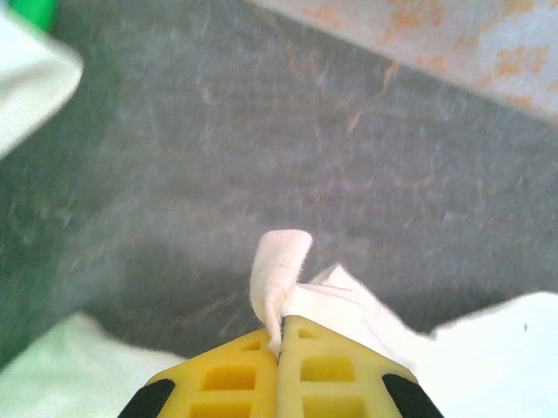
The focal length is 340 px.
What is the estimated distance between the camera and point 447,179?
0.355m

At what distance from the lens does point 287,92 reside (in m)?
0.301

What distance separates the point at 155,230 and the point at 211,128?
9.1cm

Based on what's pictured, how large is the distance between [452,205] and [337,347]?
32.7 centimetres

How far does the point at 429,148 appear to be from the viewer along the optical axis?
0.351 meters

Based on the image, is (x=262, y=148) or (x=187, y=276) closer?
(x=187, y=276)

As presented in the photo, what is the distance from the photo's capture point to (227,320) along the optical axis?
0.259 m

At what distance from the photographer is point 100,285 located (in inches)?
9.13

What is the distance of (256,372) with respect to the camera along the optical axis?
0.069 meters

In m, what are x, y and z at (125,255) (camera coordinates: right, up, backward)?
(-0.105, -0.032, -0.239)

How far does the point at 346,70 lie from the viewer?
32.7 cm

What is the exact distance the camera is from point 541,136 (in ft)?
1.374

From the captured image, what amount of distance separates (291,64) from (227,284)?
0.199m

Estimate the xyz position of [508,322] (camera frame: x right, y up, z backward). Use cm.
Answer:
(23.8, -11.5, -34.6)

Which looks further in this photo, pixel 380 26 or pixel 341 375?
pixel 380 26

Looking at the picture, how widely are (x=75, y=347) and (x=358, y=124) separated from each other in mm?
289

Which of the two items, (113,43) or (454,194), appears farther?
(454,194)

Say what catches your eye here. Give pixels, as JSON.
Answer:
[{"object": "white shirt", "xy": [281, 261]}]
